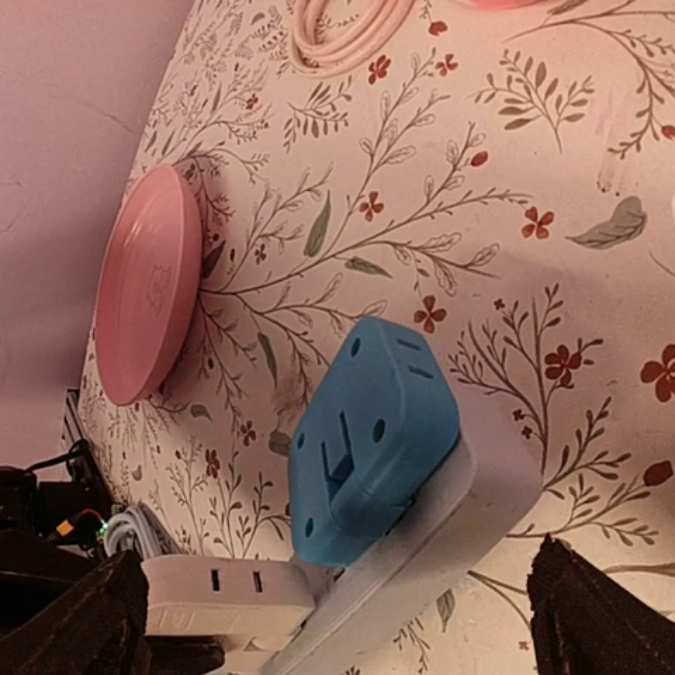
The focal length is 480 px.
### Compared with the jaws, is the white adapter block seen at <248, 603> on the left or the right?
Left

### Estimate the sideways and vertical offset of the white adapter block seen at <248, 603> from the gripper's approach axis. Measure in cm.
Left 2.5 centimetres, down 3.1 centimetres

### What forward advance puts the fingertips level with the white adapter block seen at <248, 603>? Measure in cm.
Around 1.3 centimetres

